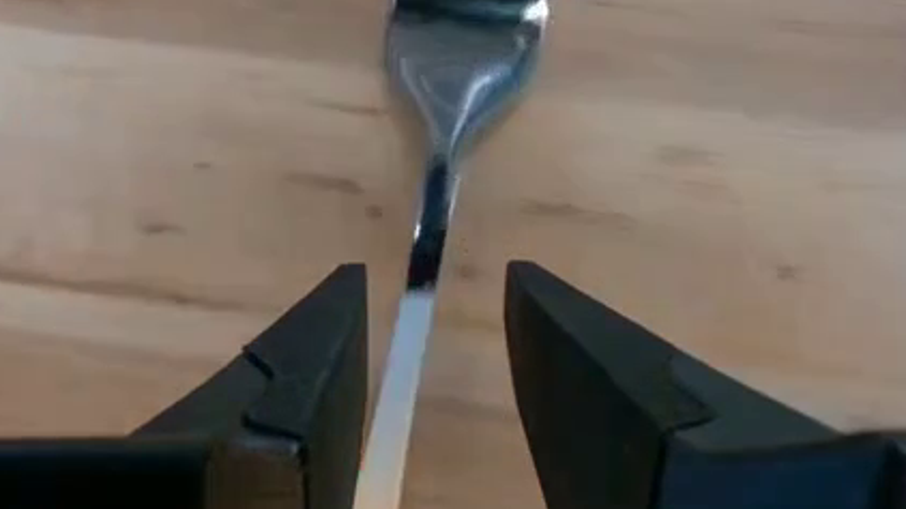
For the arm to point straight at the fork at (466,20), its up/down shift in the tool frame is 3.9 cm up.
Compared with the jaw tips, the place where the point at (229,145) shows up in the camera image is higher.
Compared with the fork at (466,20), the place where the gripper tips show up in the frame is lower.
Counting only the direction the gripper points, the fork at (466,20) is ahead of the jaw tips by 2.1 cm.
